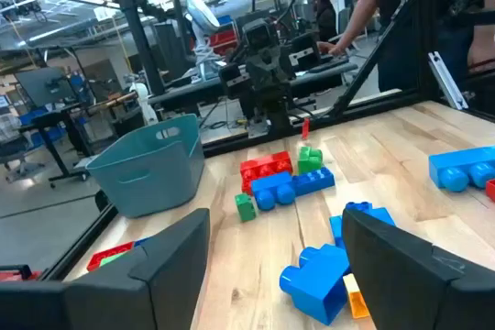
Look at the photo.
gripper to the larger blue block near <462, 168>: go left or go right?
right

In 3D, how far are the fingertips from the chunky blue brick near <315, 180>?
0.368 metres

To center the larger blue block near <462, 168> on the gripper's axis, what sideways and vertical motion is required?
0.254 metres to the right, then 0.071 metres down

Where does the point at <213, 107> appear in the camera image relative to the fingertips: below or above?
above

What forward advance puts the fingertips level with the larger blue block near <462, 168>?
0.250 metres

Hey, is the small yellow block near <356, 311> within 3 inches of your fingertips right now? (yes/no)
no

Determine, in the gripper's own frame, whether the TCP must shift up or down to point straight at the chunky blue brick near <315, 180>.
down

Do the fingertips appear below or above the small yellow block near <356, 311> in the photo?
above

